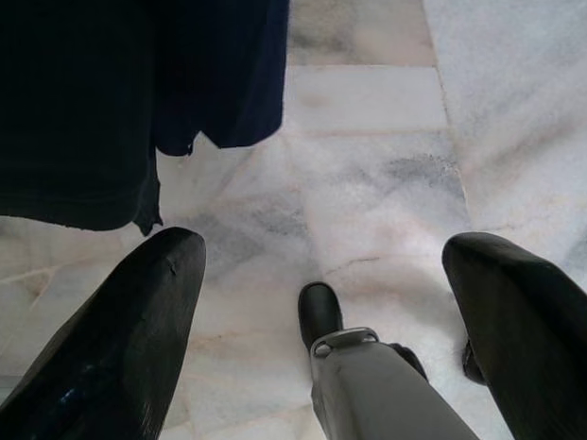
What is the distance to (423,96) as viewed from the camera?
63.5cm

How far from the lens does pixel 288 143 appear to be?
614mm

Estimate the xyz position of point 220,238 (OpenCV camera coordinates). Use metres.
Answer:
(-0.114, 0.029, 0.602)

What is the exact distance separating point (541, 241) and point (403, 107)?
0.334 metres

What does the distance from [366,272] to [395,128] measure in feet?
0.795

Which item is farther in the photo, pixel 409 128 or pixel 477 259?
pixel 409 128

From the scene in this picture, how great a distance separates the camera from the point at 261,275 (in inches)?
23.90

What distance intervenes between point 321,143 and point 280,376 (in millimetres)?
378

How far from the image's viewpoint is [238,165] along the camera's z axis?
0.606 metres

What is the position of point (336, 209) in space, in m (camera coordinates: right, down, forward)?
(0.069, -0.018, 0.618)

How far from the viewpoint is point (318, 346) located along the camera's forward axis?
0.424 meters

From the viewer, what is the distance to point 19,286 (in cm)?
57.6

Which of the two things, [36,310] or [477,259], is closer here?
[477,259]

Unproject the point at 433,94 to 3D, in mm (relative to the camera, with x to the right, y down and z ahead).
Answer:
(236, -212, 637)

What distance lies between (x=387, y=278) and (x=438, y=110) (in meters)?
0.295

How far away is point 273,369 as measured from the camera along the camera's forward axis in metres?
0.606

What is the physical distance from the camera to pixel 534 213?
647 millimetres

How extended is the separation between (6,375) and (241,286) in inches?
14.42

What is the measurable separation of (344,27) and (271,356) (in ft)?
1.798

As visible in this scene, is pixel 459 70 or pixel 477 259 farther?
pixel 459 70

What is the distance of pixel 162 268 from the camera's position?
75mm
